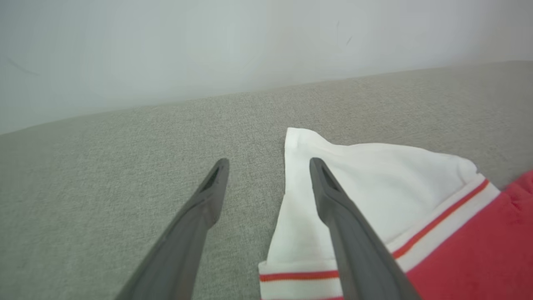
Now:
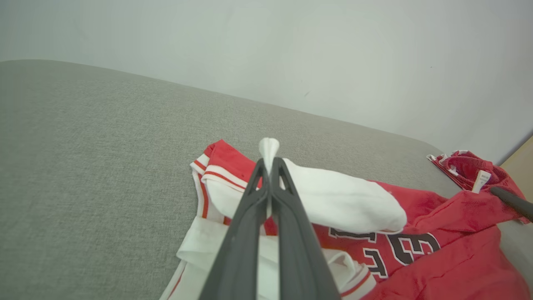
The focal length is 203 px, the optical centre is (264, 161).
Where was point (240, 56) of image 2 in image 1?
[218, 11]
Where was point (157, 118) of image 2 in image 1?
[74, 276]
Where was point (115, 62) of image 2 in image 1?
[46, 90]
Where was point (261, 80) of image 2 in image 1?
[262, 38]
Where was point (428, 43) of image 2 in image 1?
out of view
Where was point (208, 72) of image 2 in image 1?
[179, 55]
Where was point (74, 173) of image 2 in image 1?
out of view
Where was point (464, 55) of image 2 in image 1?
out of view
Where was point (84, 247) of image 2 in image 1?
out of view
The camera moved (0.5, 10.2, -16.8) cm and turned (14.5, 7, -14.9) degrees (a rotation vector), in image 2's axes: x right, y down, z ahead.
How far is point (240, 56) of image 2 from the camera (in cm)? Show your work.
Same point in image 1: (218, 11)
Lens distortion: too large to triangulate
Depth by eye ≈ 48.7 cm
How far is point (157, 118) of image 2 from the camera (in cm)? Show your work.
Same point in image 1: (74, 276)
Lens distortion: too large to triangulate
Depth by eye ≈ 23.9 cm
